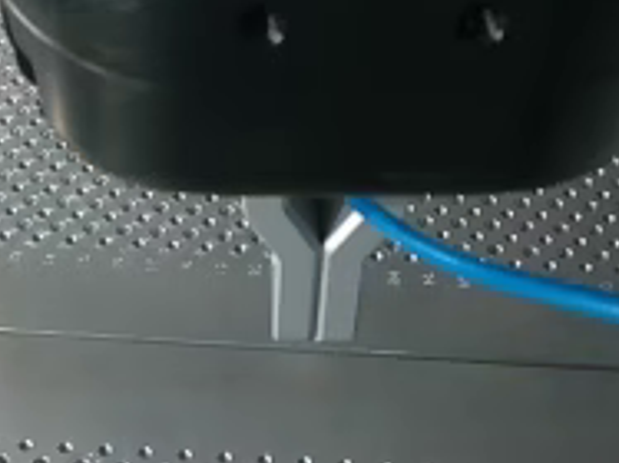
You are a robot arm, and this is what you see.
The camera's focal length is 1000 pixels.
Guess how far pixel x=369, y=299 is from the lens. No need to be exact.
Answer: 57 centimetres
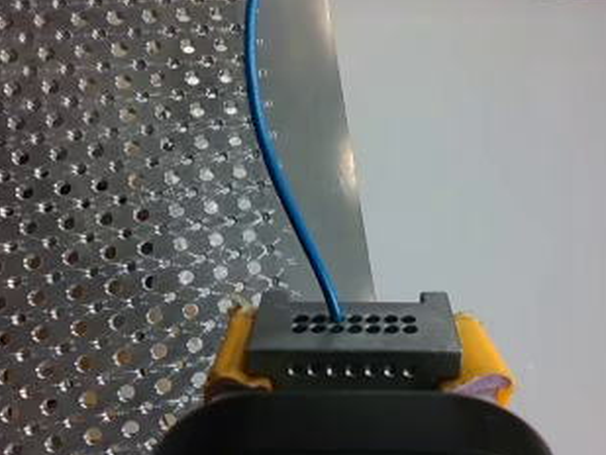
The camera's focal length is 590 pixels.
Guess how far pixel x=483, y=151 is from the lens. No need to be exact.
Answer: 110 centimetres
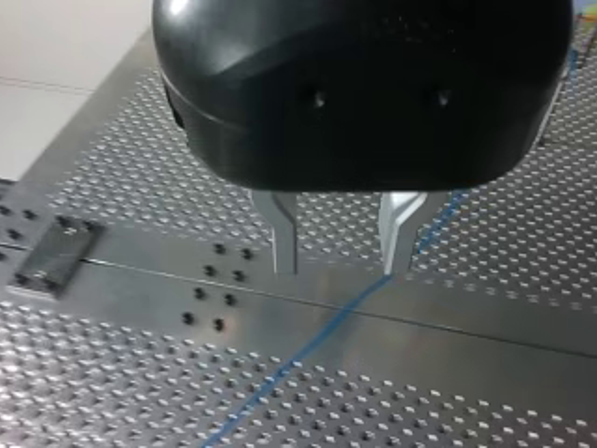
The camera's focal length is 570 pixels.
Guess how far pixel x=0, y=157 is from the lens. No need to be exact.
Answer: 175 centimetres
